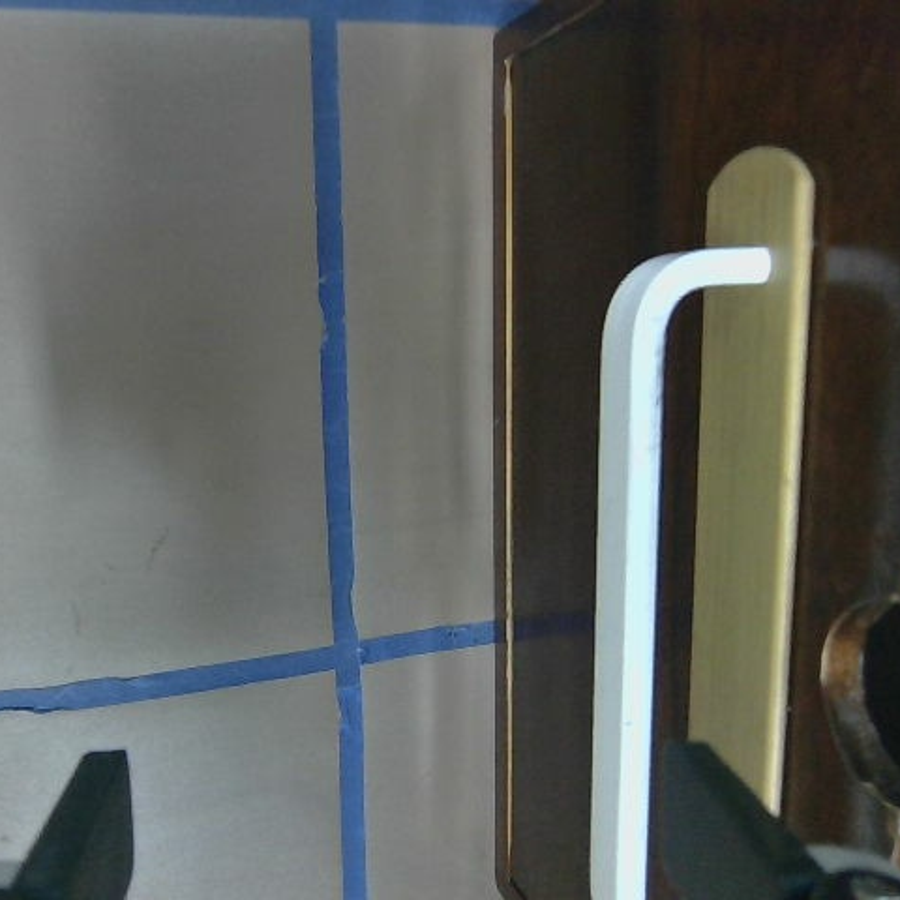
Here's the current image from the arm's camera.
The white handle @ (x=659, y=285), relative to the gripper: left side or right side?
right
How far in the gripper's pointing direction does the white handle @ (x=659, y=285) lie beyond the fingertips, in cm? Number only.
2.7
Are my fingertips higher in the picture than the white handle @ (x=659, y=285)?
no
